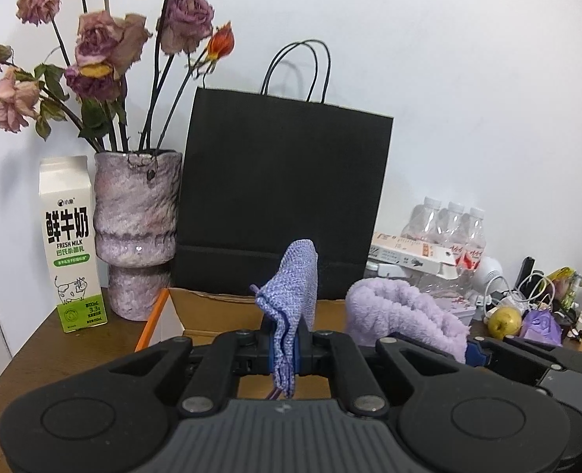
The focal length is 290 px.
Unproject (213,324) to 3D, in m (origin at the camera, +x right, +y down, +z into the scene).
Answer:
(-0.105, 0.119, 0.377)

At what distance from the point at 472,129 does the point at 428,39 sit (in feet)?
0.649

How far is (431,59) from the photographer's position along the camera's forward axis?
42.7 cm

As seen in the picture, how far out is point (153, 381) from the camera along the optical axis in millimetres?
63

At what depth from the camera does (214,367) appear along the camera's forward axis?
2.96 inches

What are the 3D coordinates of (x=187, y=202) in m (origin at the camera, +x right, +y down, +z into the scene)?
(-0.127, -0.042, 0.342)

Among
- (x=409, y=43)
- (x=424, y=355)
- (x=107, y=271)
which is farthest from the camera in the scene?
(x=409, y=43)

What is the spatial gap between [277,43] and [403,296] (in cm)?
41.7

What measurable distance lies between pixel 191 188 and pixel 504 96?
65.8 cm

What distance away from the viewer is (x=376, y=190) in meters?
0.359

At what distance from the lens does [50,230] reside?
0.872ft

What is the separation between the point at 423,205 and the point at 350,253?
0.672 feet

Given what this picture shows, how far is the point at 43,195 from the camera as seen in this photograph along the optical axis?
0.250m

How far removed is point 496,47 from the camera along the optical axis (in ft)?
1.395

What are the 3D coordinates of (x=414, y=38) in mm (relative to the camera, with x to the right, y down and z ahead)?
(227, -365, 412)

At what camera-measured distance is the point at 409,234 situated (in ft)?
1.666

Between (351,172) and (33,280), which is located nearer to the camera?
(351,172)

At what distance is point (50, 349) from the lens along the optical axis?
0.265m

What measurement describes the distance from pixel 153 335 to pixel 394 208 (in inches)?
17.07

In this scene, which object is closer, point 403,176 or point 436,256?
point 436,256

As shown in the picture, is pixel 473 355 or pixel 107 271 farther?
pixel 107 271

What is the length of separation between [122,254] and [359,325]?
0.297 m

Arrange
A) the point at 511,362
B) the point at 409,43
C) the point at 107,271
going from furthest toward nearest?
the point at 409,43 → the point at 107,271 → the point at 511,362
